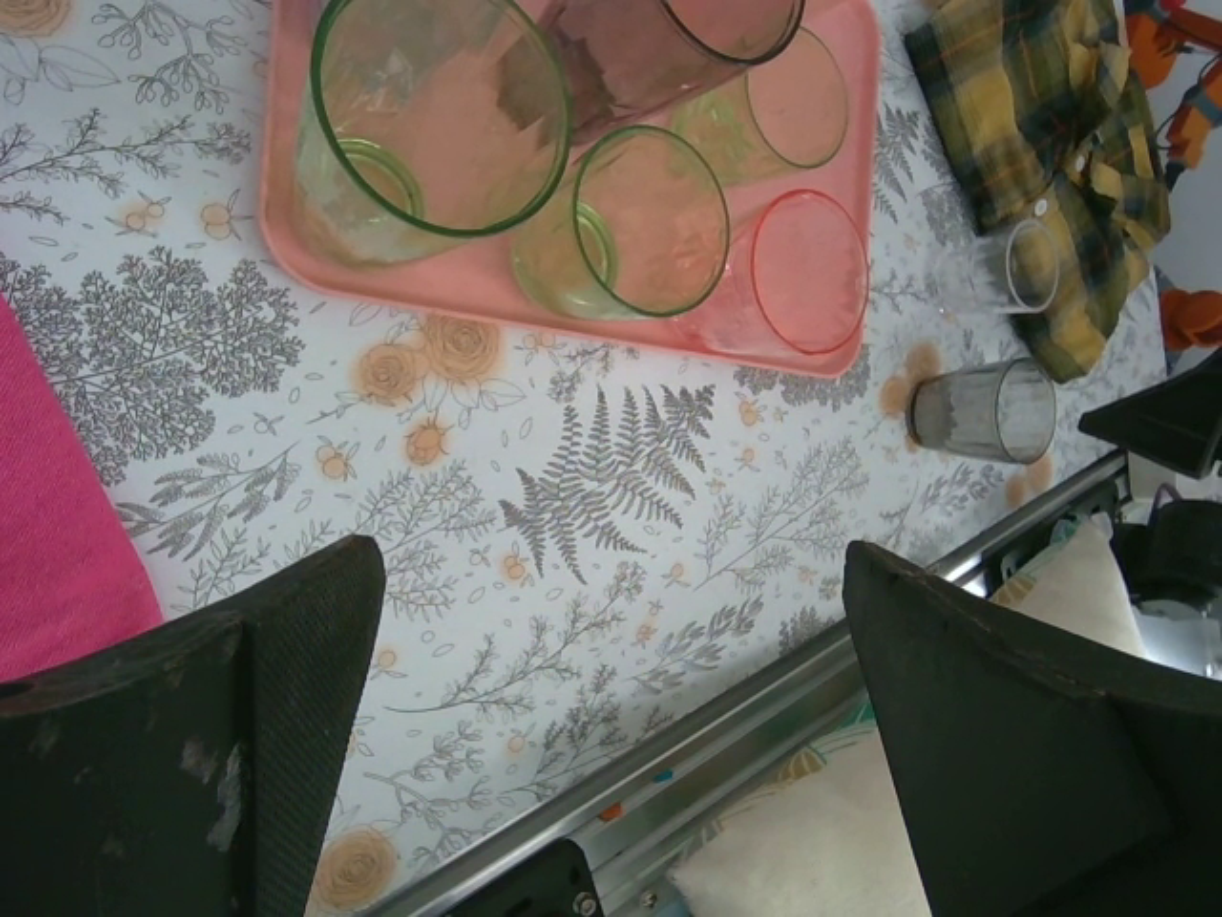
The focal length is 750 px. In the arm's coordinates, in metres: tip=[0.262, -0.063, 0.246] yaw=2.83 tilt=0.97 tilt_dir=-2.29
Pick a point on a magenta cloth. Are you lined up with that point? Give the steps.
Magenta cloth: pixel (79, 597)
Going straight down, the gripper lands at: (363, 495)
Gap right in the image ≈ -0.112 m
Gap up in the image ≈ -0.035 m
Image right, in the arm's axes = (cos(yaw), sin(yaw)) = (cos(2.83), sin(2.83)) = (-0.952, 0.307)
Image up, in the arm's axes = (-sin(yaw), cos(yaw)) = (-0.307, -0.952)
Move = gap right × image right + gap up × image up = -0.112 × (-0.952, 0.307) + (-0.035) × (-0.307, -0.952) = (0.117, -0.001) m
New position = tip + move = (0.262, -0.063) + (0.117, -0.001) = (0.379, -0.064) m
Distance to move = √(0.117² + (-0.001)²) = 0.117 m
Lined up (within 0.02 m)? 0.117 ≥ 0.02, so no
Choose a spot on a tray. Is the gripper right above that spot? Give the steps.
Tray: pixel (464, 281)
Going straight down, the gripper lands at: (363, 495)
Gap right in the image ≈ 0.049 m
Gap up in the image ≈ 0.107 m
Image right, in the arm's axes = (cos(yaw), sin(yaw)) = (cos(2.83), sin(2.83)) = (-0.952, 0.307)
Image up, in the arm's axes = (-sin(yaw), cos(yaw)) = (-0.307, -0.952)
Move = gap right × image right + gap up × image up = 0.049 × (-0.952, 0.307) + 0.107 × (-0.307, -0.952) = (-0.079, -0.087) m
New position = tip + move = (0.262, -0.063) + (-0.079, -0.087) = (0.183, -0.150) m
Distance to move = √((-0.079)² + (-0.087)²) = 0.118 m
Lined up (within 0.02 m)? 0.118 ≥ 0.02, so no
